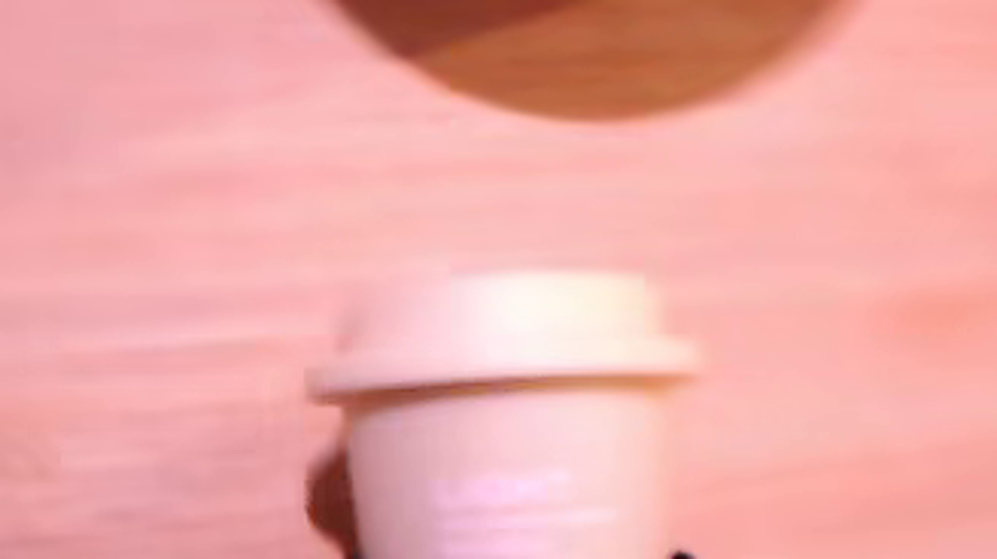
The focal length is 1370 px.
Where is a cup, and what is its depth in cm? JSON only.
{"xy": [500, 393], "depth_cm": 10.9}
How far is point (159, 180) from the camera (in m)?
0.159
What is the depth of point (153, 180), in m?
0.159
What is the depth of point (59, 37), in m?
0.163
